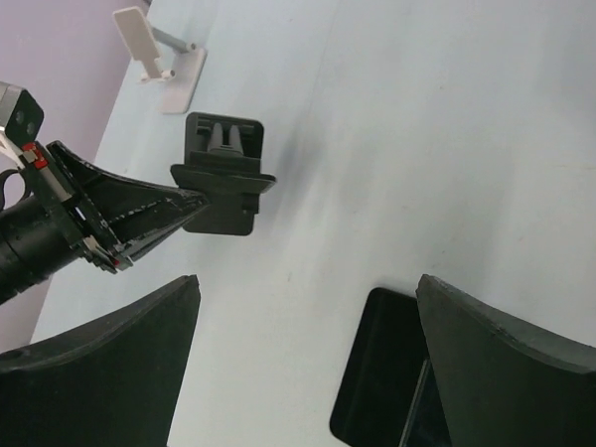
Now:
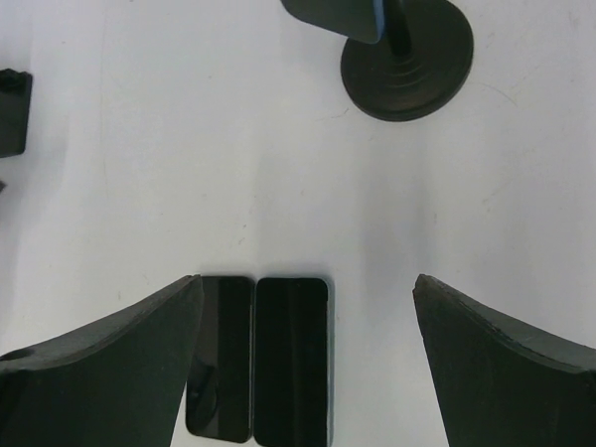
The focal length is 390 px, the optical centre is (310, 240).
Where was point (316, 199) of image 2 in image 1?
[537, 249]
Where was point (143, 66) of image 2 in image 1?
[369, 59]
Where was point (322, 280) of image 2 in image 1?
hidden
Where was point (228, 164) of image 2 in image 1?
[441, 183]
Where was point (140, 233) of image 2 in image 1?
[326, 224]
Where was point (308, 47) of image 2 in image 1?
[571, 81]
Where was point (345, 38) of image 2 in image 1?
out of view
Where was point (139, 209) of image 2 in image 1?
[331, 200]
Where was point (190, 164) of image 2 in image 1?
[397, 171]
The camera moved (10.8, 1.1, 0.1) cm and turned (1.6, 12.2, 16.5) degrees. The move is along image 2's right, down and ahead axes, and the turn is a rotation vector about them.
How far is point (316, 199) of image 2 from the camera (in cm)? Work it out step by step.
Match in image 1: (537, 249)
Lens distortion: small
Without the rotation = (537, 249) rotated by (-1.6, -12.2, -16.5) degrees = (433, 211)
Disparity in x = 433 - 316 = 117 px
Pixels from centre = 433 - 310 = 123 px
Depth = (focal length · move right - pixels from centre · move ahead) / disparity = (390 · 10.8 - 123 · 0.1) / 117 = (4212 - 12.3) / 117 = 4199.7 / 117 = 35.9 cm
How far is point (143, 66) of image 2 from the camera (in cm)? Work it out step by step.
Match in image 1: (369, 59)
Lens distortion: small
Without the rotation = (369, 59) rotated by (-1.6, -12.2, -16.5) degrees = (235, 74)
Disparity in x = 235 - 143 = 92 px
Pixels from centre = 235 - 310 = -75 px
Depth = (focal length · move right - pixels from centre · move ahead) / disparity = (390 · 10.8 - (-75) · 0.1) / 92 = (4212 - (-7.5)) / 92 = 4219.5 / 92 = 45.9 cm
